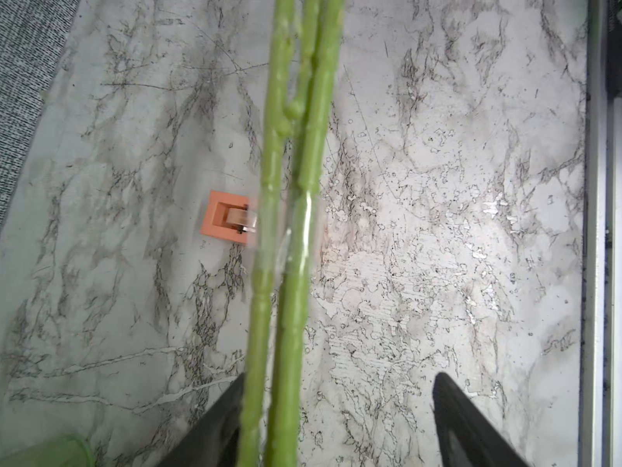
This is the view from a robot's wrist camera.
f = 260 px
**Depth of the spot at 614,188 from the viewer? Report lengths in centimetres. Reply in plain English.**
25.2 centimeters.

**Depth-wise, how much farther is the spot at 78,25 than the spot at 102,239? Report lengths in centimetres. Reply in plain English.**
It's 6.4 centimeters deeper.

**So how far away from us is the spot at 161,414 in this picture? Report lengths in centimetres. Reply in plain English.**
About 29.5 centimeters from the camera.

**For this image, determine the depth of the spot at 598,228. Report lengths in centimetres. Reply in plain English.**
The spot at 598,228 sits about 24.9 centimeters away.

**Would you say the spot at 507,221 sits under 60 centimeters away from the camera?**
Yes.

**The spot at 591,178 — depth? Report lengths in centimetres. Reply in plain English.**
I'd estimate 25.8 centimeters.

**distance the spot at 598,228 and the spot at 614,188
Report lengths in centimetres. Reply in plain English.**
Roughly 4.7 centimeters in a straight line.

